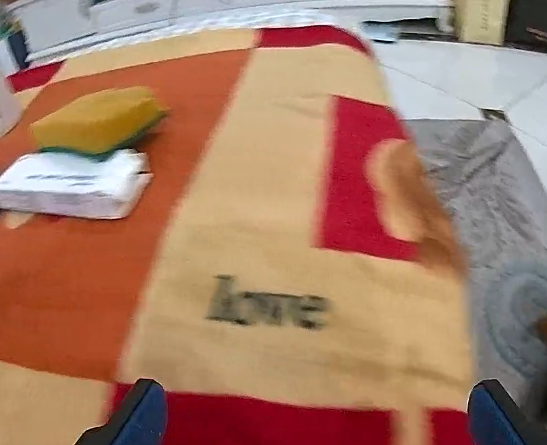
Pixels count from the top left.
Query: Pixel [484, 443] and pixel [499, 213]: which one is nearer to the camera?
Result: Pixel [484, 443]
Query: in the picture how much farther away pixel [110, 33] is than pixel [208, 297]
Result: ~1489 mm
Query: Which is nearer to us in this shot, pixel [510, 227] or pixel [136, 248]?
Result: Pixel [136, 248]
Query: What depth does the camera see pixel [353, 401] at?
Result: ~160 mm
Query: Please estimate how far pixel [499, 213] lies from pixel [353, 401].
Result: ~850 mm
